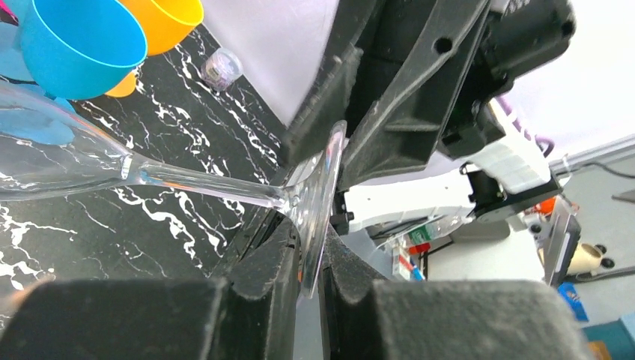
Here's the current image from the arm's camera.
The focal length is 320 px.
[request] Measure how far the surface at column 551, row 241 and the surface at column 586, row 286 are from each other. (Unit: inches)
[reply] 88.6 inches
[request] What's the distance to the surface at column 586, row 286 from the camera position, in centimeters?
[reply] 232.6 centimeters
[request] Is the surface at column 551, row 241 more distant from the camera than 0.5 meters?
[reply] Yes
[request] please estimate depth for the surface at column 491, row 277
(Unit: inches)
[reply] 98.9 inches
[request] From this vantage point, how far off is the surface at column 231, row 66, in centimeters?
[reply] 59.8 centimeters
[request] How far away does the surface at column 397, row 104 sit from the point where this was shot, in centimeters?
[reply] 13.8 centimeters
